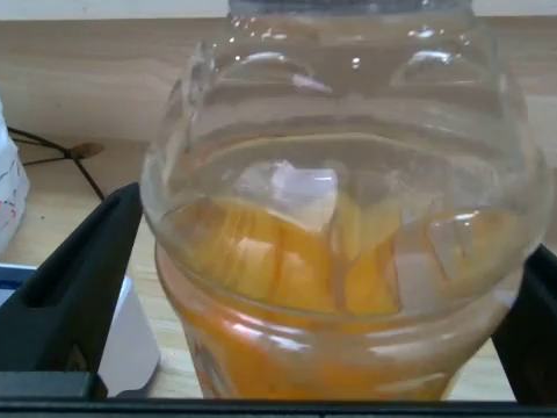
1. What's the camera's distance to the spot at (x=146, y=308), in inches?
The camera is 10.1 in from the spot at (x=146, y=308).
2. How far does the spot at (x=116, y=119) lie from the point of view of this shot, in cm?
I'd say 47.6 cm.
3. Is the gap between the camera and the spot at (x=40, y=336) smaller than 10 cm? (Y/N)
Y
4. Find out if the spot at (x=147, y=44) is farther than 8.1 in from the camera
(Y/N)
Y
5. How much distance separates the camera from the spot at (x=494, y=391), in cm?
Close to 20.9 cm.
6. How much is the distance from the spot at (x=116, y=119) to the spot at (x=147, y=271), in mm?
They're about 272 mm apart.
